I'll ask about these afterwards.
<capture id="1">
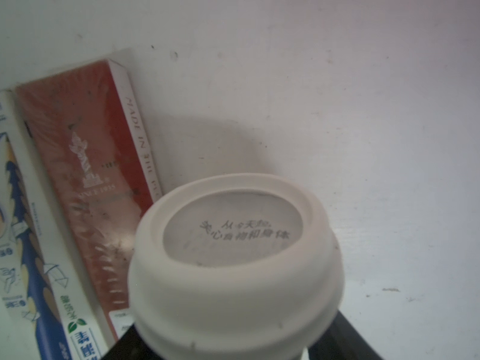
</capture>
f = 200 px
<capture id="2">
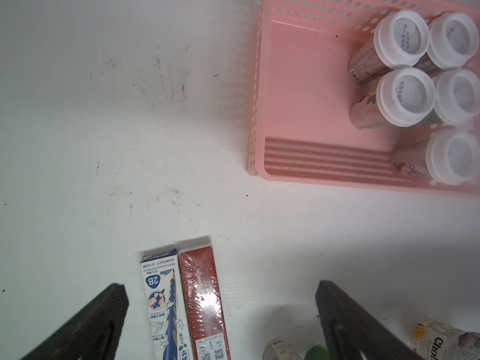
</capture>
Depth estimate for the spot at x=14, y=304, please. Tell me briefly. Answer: The spot at x=14, y=304 appears at a camera distance of 22.9 cm.
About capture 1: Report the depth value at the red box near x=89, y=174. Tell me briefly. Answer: The red box near x=89, y=174 is at a depth of 9.6 cm.
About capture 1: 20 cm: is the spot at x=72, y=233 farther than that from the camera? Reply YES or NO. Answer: NO
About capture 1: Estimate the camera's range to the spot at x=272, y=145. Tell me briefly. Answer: The spot at x=272, y=145 is at a depth of 10.5 cm.
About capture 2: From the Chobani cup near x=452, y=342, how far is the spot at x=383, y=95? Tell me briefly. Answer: The Euclidean distance from the Chobani cup near x=452, y=342 to the spot at x=383, y=95 measures 34.5 cm.
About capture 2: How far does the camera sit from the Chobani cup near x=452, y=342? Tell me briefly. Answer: The camera is separated from the Chobani cup near x=452, y=342 by 32.0 cm.
